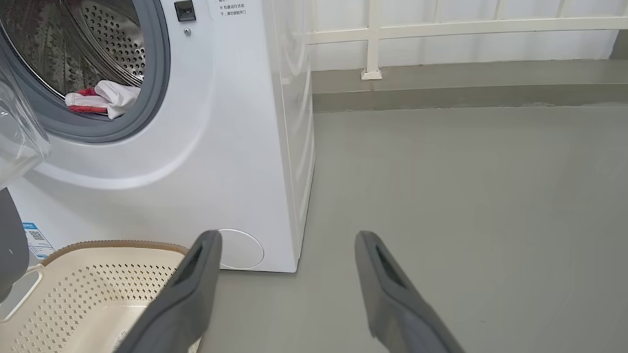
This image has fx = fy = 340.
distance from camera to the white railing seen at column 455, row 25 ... 128.9 centimetres.
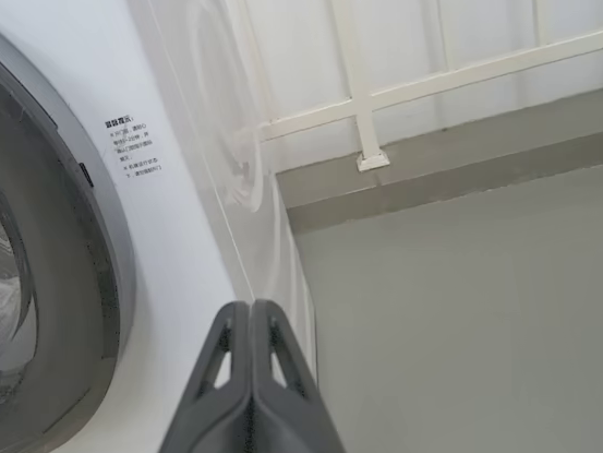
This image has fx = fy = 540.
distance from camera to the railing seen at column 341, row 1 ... 129.0 centimetres.
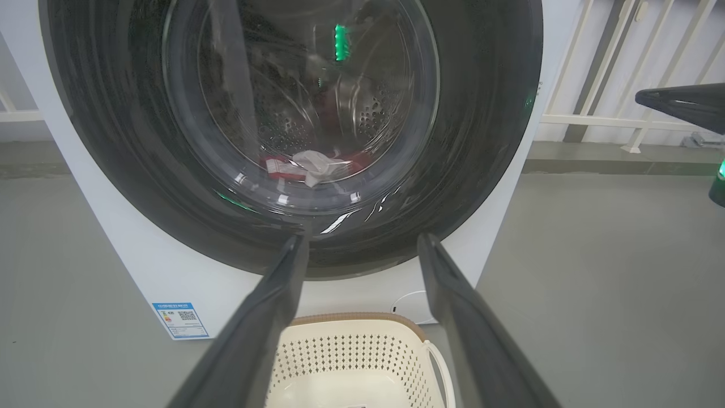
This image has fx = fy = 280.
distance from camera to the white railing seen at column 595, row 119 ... 142.1 centimetres.
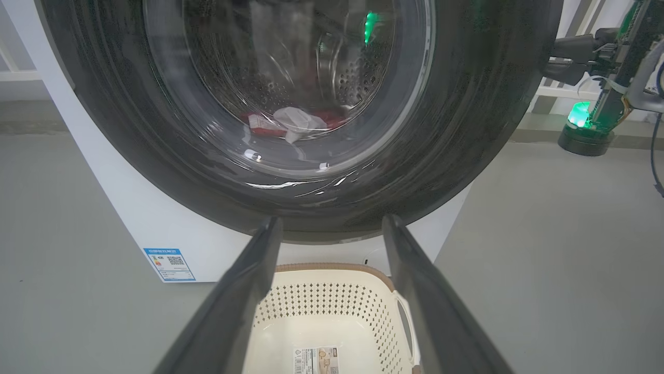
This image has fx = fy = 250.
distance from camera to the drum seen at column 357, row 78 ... 35.9 centimetres.
